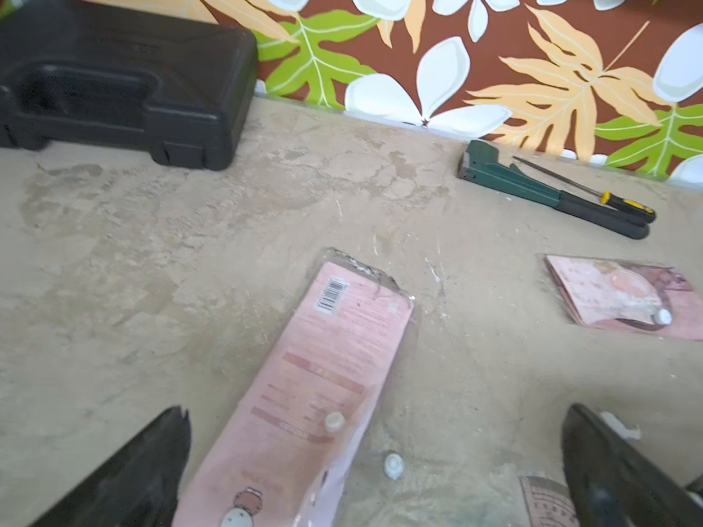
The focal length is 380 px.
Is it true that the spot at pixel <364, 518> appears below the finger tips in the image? Yes.
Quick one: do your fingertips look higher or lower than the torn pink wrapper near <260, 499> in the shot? The fingertips are higher in the shot.
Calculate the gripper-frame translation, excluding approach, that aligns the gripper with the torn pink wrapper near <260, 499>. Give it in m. Translate 0.065 meters to the left and 0.135 meters down.
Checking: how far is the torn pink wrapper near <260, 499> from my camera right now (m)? The depth is 0.207 meters.
